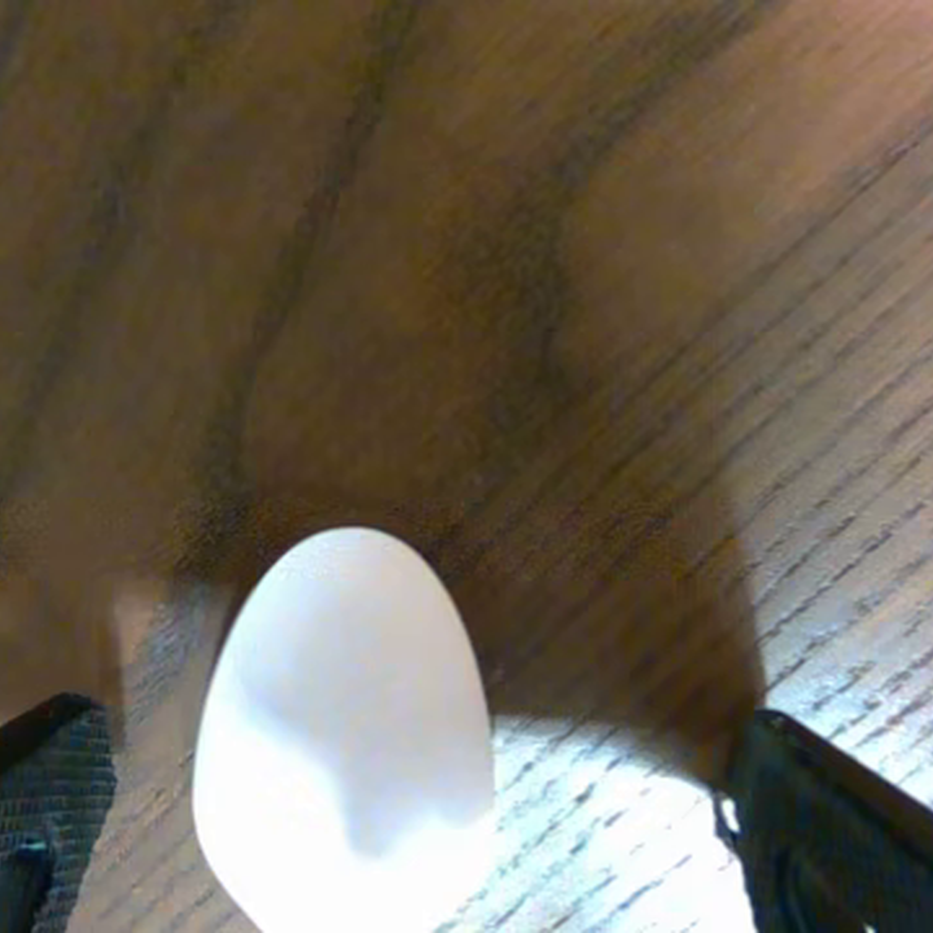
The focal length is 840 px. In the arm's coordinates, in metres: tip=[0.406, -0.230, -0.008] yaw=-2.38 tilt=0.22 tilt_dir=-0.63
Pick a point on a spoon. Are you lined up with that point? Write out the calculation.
Spoon: pixel (345, 734)
Going straight down, the gripper lands at: (414, 758)
Error right in the picture: about -0.009 m
Error up in the picture: about 0.003 m
Picture right, in the arm's axes = (cos(yaw), sin(yaw)) = (cos(-2.38), sin(-2.38)) = (-0.724, -0.690)
Picture up, in the arm's axes = (-sin(yaw), cos(yaw)) = (0.690, -0.724)
Move = error right * picture right + error up * picture up = -0.009 * (-0.724, -0.690) + 0.003 * (0.690, -0.724) = (0.009, 0.004) m
Target = tip + move = (0.406, -0.230) + (0.009, 0.004) = (0.415, -0.226) m
Length of the move = sqrt(0.009^2 + 0.004^2) = 0.010 m
Lined up (within 0.02 m)? 0.010 < 0.02, so yes
